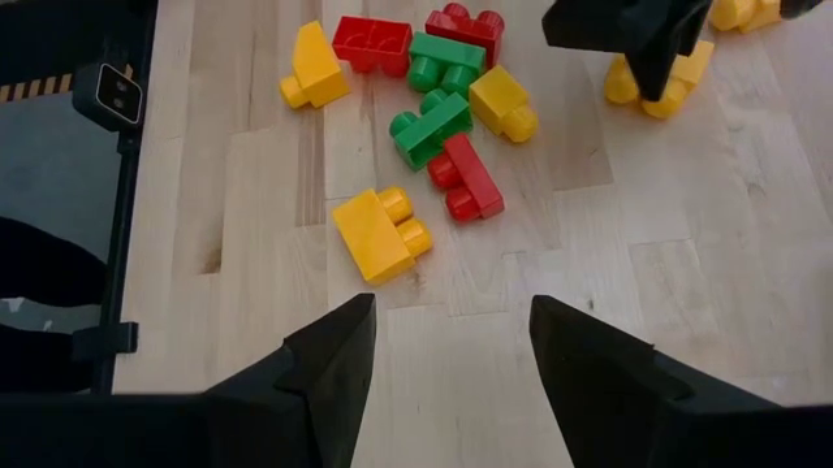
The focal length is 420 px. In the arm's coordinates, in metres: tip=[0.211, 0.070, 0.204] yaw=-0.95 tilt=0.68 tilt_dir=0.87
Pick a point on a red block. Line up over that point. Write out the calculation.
Red block: at (458, 173)
Where the gripper would land: (489, 344)
Error right in the picture ≈ -0.017 m
Error up in the picture ≈ 0.126 m
Picture right, in the arm's axes = (cos(yaw), sin(yaw)) = (cos(-0.95), sin(-0.95)) = (0.582, -0.813)
Picture up, in the arm's axes = (-sin(yaw), cos(yaw)) = (0.813, 0.582)
Move = error right × picture right + error up × picture up = -0.017 × (0.582, -0.813) + 0.126 × (0.813, 0.582) = (0.093, 0.087) m
Target = tip + move = (0.211, 0.070) + (0.093, 0.087) = (0.304, 0.157) m
Length of the move = √(0.093² + 0.087²) = 0.127 m
Already lined up (within 0.02 m)? 0.127 ≥ 0.02, so no
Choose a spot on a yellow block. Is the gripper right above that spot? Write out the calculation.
Yellow block: at (499, 98)
Where the gripper would land: (489, 344)
Error right in the picture ≈ 0.017 m
Error up in the picture ≈ 0.186 m
Picture right, in the arm's axes = (cos(yaw), sin(yaw)) = (cos(-0.95), sin(-0.95)) = (0.582, -0.813)
Picture up, in the arm's axes = (-sin(yaw), cos(yaw)) = (0.813, 0.582)
Move = error right × picture right + error up × picture up = 0.017 × (0.582, -0.813) + 0.186 × (0.813, 0.582) = (0.161, 0.094) m
Target = tip + move = (0.211, 0.070) + (0.161, 0.094) = (0.372, 0.164) m
Length of the move = √(0.161² + 0.094²) = 0.186 m
Lined up (within 0.02 m)? 0.186 ≥ 0.02, so no
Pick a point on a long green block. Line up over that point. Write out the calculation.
Long green block: at (421, 134)
Where the gripper would land: (489, 344)
Error right in the picture ≈ -0.045 m
Error up in the picture ≈ 0.157 m
Picture right, in the arm's axes = (cos(yaw), sin(yaw)) = (cos(-0.95), sin(-0.95)) = (0.582, -0.813)
Picture up, in the arm's axes = (-sin(yaw), cos(yaw)) = (0.813, 0.582)
Move = error right × picture right + error up × picture up = -0.045 × (0.582, -0.813) + 0.157 × (0.813, 0.582) = (0.101, 0.128) m
Target = tip + move = (0.211, 0.070) + (0.101, 0.128) = (0.312, 0.198) m
Length of the move = √(0.101² + 0.128²) = 0.163 m
Already lined up (within 0.02 m)? 0.163 ≥ 0.02, so no
